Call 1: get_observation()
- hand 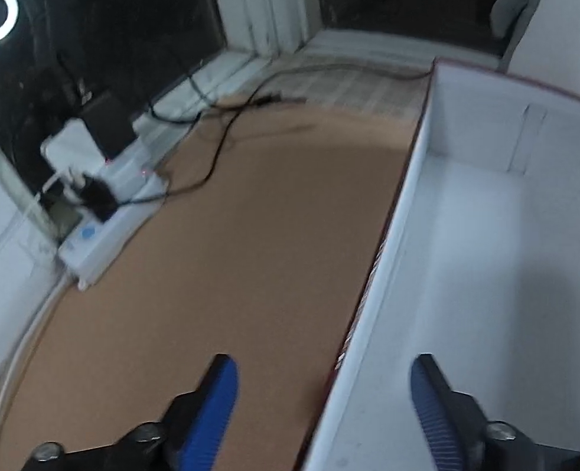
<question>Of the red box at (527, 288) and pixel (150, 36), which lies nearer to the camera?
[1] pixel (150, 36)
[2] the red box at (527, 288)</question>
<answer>[2]</answer>
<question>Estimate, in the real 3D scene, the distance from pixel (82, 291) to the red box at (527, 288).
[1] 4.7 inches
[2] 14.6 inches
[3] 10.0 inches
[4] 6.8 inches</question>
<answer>[2]</answer>
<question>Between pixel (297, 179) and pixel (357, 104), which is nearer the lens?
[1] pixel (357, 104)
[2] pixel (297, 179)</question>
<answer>[2]</answer>
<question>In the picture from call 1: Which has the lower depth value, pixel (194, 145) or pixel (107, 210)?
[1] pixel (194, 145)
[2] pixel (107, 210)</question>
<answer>[2]</answer>
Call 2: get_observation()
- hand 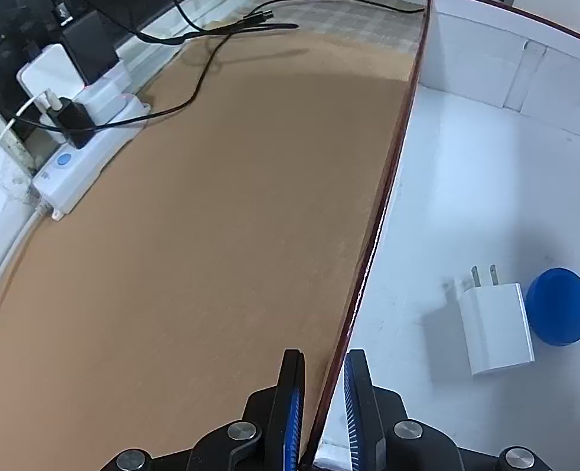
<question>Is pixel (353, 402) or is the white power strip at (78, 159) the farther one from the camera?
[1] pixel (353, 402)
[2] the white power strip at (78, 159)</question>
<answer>[2]</answer>
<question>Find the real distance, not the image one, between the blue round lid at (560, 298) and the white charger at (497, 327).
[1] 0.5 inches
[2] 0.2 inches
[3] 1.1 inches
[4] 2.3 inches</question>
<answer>[4]</answer>
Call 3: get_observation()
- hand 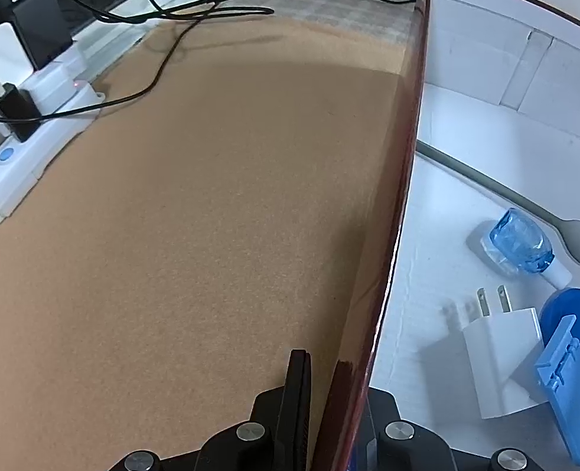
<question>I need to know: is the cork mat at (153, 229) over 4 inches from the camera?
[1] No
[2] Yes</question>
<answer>[2]</answer>
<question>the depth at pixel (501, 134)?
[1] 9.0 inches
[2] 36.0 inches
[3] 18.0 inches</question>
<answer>[1]</answer>
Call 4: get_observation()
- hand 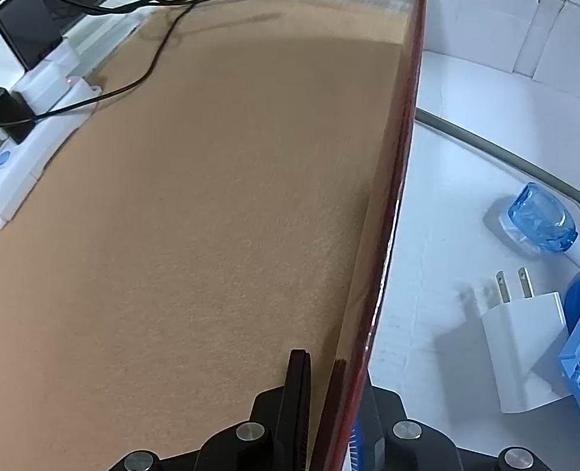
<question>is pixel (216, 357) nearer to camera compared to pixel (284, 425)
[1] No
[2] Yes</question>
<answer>[1]</answer>
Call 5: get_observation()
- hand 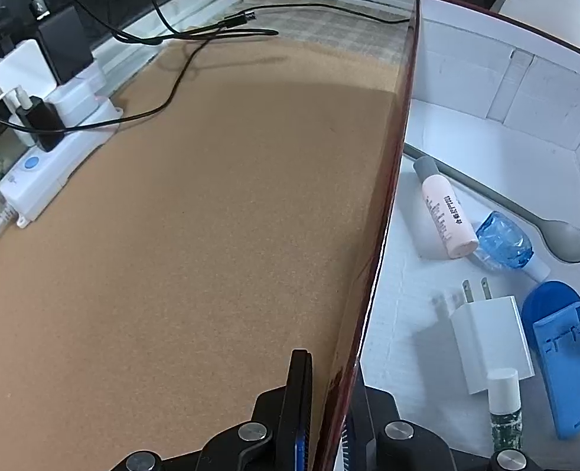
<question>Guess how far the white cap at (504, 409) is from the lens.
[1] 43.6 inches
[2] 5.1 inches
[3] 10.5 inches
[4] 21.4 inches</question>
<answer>[2]</answer>
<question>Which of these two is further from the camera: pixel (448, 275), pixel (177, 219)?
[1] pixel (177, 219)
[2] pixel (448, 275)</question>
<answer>[1]</answer>
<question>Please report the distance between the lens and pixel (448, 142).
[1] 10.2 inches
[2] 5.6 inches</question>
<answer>[1]</answer>
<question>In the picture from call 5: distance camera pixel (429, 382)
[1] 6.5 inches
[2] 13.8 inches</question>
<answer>[1]</answer>
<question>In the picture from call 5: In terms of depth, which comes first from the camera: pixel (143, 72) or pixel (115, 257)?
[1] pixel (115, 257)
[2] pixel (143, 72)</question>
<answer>[1]</answer>
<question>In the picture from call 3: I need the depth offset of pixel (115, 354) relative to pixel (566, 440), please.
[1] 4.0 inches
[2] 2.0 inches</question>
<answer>[2]</answer>
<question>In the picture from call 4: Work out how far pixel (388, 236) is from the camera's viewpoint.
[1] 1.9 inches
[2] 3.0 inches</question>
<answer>[2]</answer>
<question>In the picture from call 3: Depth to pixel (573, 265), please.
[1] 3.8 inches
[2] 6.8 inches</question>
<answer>[2]</answer>
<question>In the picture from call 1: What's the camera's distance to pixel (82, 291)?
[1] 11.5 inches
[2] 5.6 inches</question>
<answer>[1]</answer>
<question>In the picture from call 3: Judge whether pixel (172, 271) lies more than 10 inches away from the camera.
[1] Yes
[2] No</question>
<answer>[2]</answer>
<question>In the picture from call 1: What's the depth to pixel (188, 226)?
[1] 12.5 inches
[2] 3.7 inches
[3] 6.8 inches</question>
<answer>[1]</answer>
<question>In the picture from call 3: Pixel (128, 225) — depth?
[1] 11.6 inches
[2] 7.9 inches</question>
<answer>[2]</answer>
